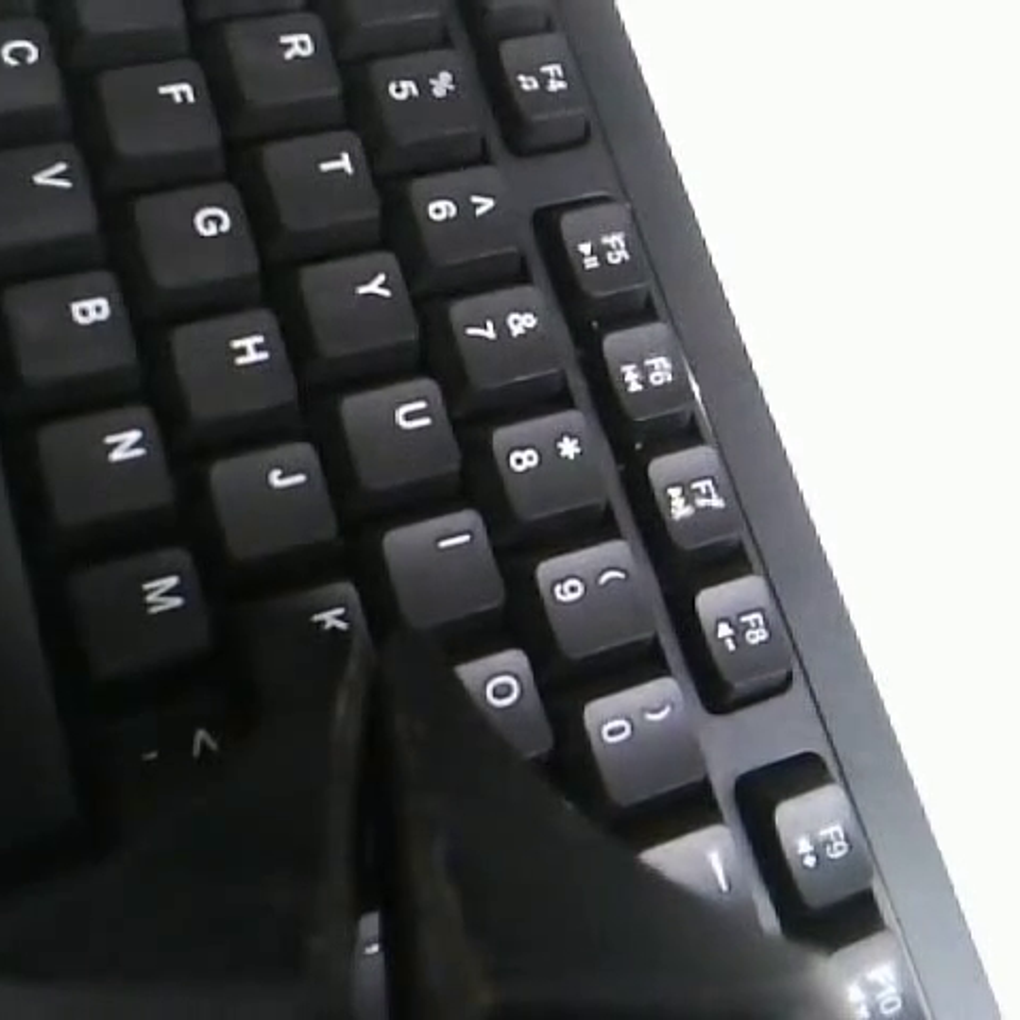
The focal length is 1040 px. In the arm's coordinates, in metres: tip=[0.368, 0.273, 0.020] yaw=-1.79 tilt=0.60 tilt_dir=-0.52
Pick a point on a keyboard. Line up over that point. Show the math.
Keyboard: pixel (202, 313)
Going straight down, the gripper lands at: (354, 757)
Error right in the image: about -0.021 m
Error up in the image: about 0.058 m
Image right, in the arm's axes = (cos(yaw), sin(yaw)) = (cos(-1.79), sin(-1.79)) = (-0.217, -0.976)
Image up, in the arm's axes = (-sin(yaw), cos(yaw)) = (0.976, -0.217)
Move = error right * image right + error up * image up = -0.021 * (-0.217, -0.976) + 0.058 * (0.976, -0.217) = (0.061, 0.008) m
New position = tip + move = (0.368, 0.273) + (0.061, 0.008) = (0.429, 0.281) m
Distance to move = sqrt(0.061^2 + 0.008^2) = 0.062 m
Lined up before moving (within 0.02 m)? 0.062 >= 0.02, so no
